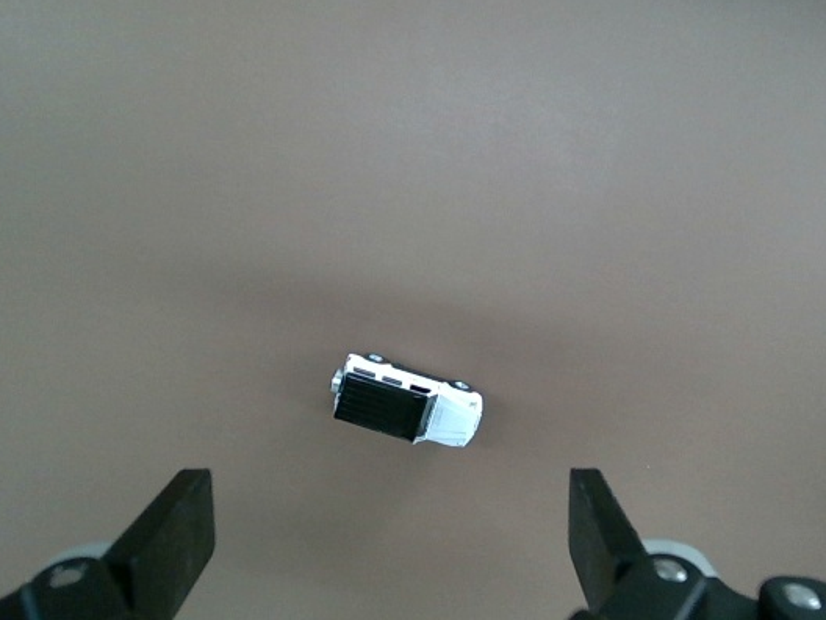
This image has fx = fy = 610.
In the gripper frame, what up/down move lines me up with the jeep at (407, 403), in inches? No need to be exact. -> down by 4in
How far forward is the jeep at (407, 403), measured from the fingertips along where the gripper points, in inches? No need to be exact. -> 13in
